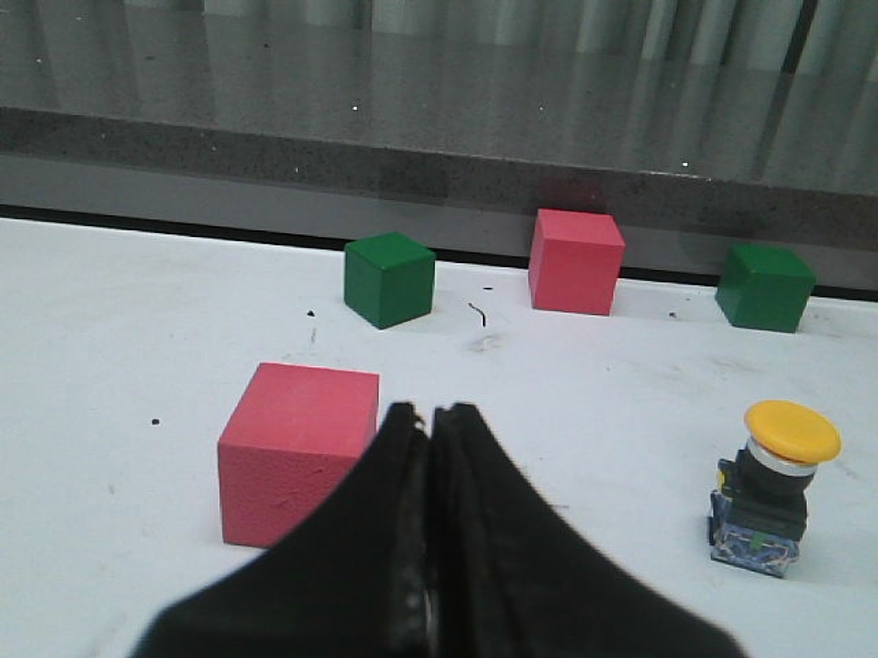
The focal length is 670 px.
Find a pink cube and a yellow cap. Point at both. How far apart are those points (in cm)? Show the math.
Pink cube: pixel (578, 247), depth ≈ 49.3 cm
Yellow cap: pixel (790, 431), depth ≈ 29.2 cm
Gap in the image plane ≈ 10.7 cm
Depth gap = 49.3 − 29.2 = 20.1 cm
Distance = √(gap in the image plane² + depth gap²) = √(10.7² + 20.1²) = 22.8 cm
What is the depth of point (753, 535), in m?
0.307
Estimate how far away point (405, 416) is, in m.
0.115
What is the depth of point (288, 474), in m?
0.280
